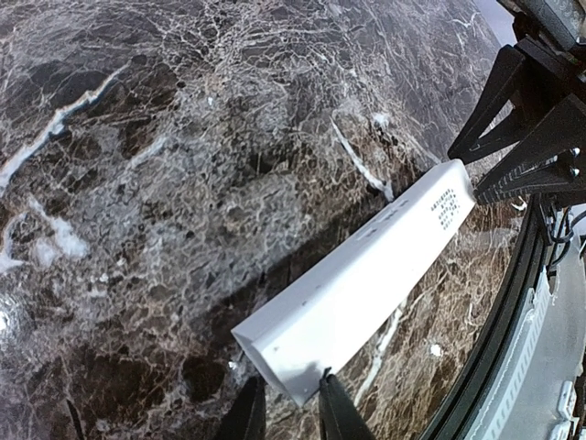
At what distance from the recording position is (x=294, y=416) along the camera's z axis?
0.113 meters

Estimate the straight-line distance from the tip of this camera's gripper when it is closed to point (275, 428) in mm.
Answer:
34

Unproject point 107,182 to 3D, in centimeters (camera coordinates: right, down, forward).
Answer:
(-6.0, -1.3, 9.4)

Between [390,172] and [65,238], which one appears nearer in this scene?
[65,238]

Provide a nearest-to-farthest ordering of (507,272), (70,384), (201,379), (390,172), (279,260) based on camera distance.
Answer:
(70,384), (201,379), (279,260), (390,172), (507,272)

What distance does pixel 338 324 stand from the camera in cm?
9.8

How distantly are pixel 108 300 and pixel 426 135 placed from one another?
7.80 inches

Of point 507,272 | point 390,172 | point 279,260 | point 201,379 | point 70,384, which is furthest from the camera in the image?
point 507,272

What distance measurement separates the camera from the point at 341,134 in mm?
149

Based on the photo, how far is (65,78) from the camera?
3.49 inches

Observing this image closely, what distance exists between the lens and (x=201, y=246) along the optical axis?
0.107 m

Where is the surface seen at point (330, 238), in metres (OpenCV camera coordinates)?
(0.020, 0.007, 0.135)

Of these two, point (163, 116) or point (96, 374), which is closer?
point (96, 374)

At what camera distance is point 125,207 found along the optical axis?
96 millimetres

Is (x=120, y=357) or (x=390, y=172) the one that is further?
(x=390, y=172)

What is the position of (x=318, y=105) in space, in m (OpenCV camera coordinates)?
(0.016, -0.056, 0.145)

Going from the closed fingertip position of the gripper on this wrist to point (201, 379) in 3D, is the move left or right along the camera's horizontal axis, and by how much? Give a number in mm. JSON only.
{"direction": "left", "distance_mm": 32}

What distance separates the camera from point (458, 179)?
15.1cm

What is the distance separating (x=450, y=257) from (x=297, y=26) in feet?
0.543

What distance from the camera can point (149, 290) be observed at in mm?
96

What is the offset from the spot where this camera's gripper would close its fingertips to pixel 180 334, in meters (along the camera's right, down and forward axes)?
(-0.038, -0.016, 0.006)

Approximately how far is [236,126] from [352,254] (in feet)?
0.222

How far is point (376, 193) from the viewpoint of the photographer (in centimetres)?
15.4

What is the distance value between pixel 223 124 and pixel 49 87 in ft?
0.233

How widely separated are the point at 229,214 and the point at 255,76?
0.212 ft

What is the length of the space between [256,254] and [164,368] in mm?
54

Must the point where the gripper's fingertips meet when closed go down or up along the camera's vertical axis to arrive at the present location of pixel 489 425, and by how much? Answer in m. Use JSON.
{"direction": "down", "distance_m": 0.118}
